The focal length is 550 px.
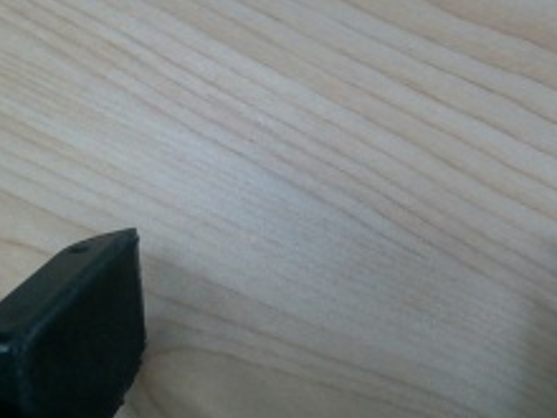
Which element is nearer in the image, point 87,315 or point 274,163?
point 87,315

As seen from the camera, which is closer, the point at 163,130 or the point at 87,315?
the point at 87,315

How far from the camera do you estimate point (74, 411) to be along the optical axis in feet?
0.227

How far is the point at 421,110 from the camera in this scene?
0.127 m

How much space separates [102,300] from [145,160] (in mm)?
52

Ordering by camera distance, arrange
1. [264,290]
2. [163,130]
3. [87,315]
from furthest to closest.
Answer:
[163,130], [264,290], [87,315]

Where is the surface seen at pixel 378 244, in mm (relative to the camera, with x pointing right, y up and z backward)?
(20, -7, -110)

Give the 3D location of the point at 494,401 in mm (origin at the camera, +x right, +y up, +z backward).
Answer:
(38, -34, -93)

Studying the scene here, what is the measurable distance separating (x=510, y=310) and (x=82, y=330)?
0.075m

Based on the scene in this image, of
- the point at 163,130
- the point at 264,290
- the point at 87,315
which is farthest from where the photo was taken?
the point at 163,130

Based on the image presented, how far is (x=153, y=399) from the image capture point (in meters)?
0.097

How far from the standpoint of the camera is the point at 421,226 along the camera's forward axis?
11.1 cm

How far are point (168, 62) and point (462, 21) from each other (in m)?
0.075

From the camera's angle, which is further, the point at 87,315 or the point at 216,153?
the point at 216,153

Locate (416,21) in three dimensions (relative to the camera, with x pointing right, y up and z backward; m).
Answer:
(0.035, 0.048, -0.141)

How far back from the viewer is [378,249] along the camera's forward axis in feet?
0.358

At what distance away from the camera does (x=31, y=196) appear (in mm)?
120

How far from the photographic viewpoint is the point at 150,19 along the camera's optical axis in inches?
5.76

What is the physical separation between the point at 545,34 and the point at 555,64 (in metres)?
0.010

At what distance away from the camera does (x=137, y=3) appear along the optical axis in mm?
149

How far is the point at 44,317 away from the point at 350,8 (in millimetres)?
112

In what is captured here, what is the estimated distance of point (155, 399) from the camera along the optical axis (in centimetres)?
9.7
